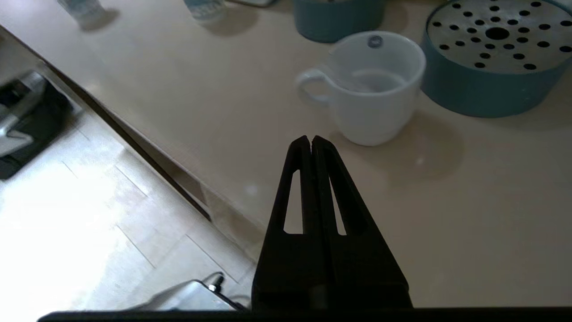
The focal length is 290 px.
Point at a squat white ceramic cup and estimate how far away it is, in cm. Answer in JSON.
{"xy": [380, 58], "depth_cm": 24.8}
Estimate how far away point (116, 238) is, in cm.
131.2
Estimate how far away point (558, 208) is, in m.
0.208
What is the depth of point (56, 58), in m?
0.528
